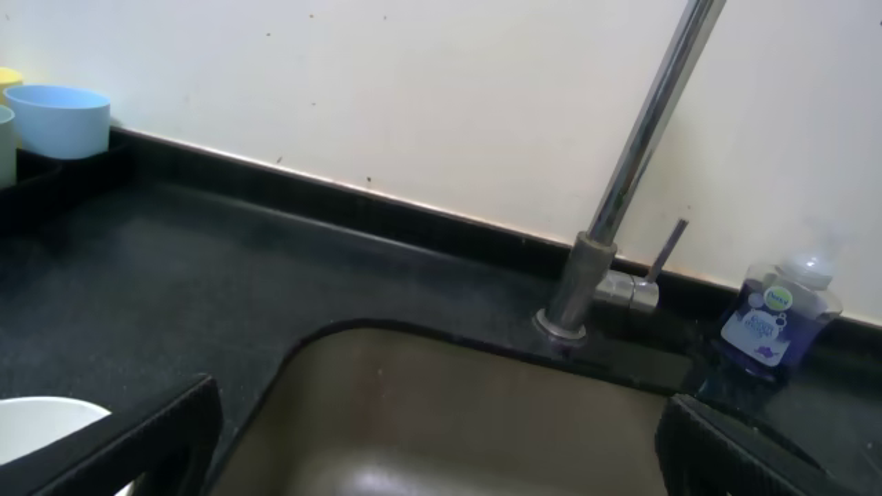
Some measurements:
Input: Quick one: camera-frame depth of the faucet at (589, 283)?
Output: 385 millimeters
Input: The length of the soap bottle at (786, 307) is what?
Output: 146 millimeters
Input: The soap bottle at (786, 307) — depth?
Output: 422 millimeters
